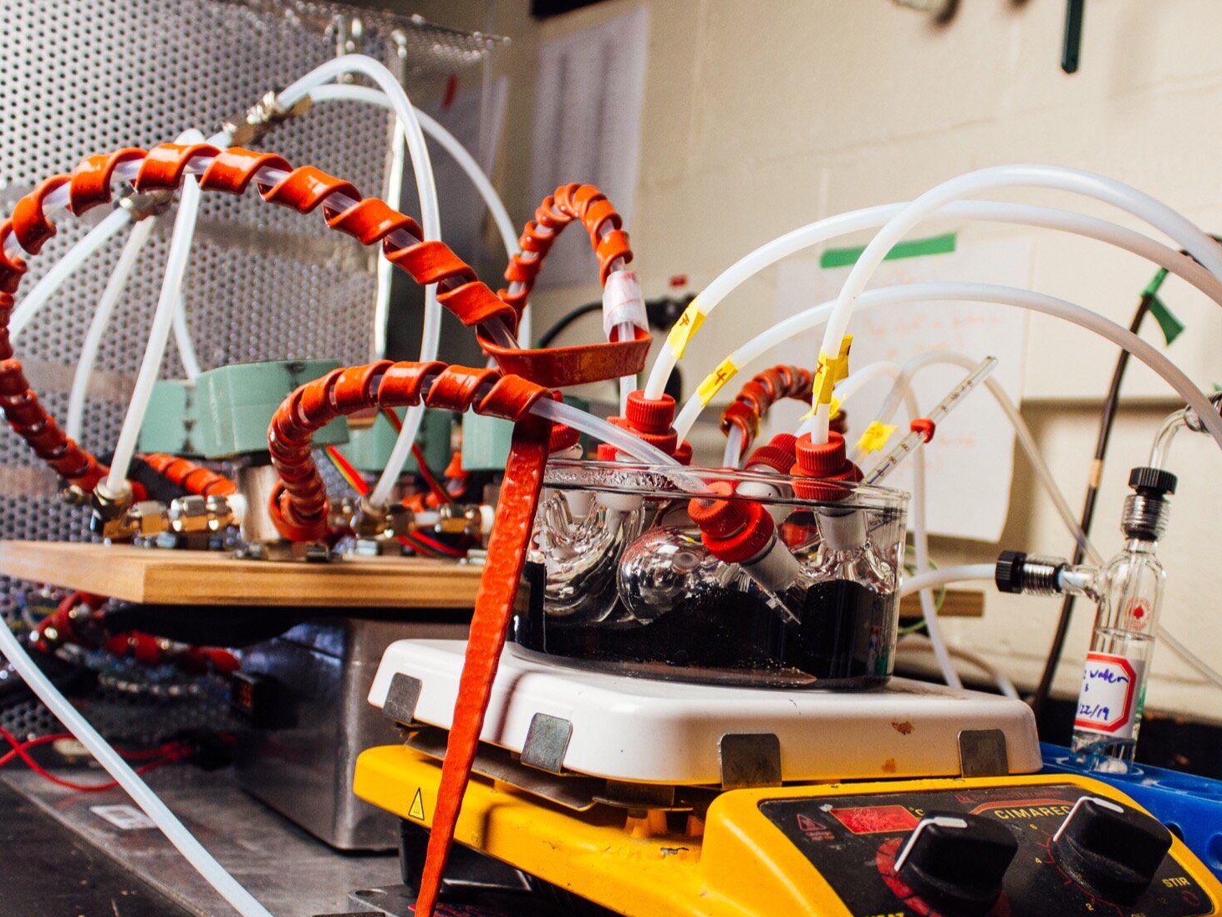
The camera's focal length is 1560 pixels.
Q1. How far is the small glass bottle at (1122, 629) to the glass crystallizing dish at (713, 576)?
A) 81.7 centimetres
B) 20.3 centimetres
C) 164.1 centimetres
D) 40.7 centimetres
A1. B)

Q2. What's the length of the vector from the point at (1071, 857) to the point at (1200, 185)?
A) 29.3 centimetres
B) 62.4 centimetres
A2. B)

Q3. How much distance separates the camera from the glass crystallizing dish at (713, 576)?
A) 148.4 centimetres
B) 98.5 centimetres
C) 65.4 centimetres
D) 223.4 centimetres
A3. C)

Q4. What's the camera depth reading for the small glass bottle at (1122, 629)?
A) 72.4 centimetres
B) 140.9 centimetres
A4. A)

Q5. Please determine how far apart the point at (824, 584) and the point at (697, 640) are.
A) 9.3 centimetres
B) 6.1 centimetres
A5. B)

